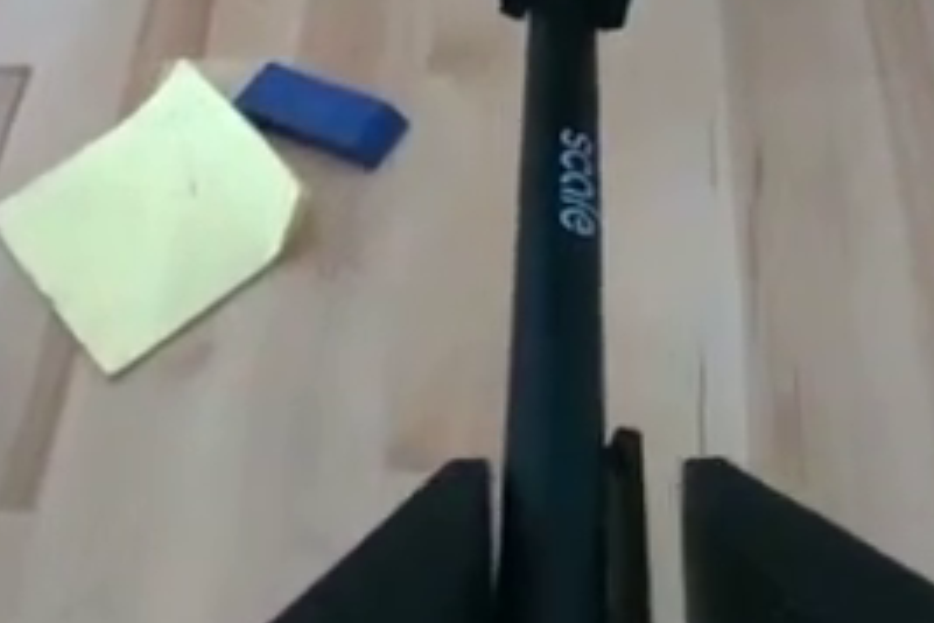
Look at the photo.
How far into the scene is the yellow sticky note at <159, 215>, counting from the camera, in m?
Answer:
0.327 m.
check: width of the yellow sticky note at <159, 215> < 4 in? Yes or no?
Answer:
yes
